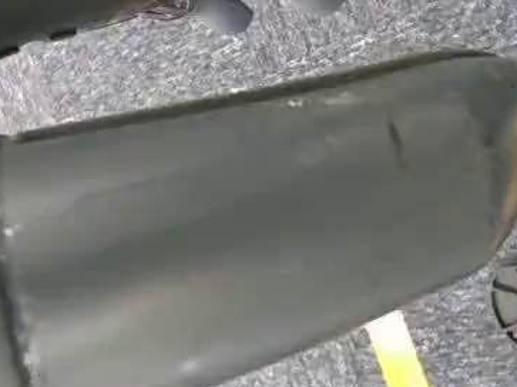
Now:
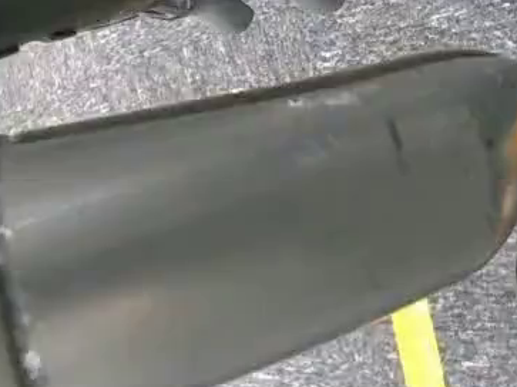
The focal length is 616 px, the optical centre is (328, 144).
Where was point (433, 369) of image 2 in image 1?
out of view
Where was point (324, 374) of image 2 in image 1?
out of view
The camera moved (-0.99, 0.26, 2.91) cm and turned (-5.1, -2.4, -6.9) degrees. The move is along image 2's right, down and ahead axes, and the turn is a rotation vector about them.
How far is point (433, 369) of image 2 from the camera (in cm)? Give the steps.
Same point in image 1: out of view, so can't triangulate
Estimated depth: about 78.4 cm
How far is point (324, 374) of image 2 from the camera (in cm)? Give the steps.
Same point in image 1: out of view, so can't triangulate
Estimated depth: about 90.3 cm
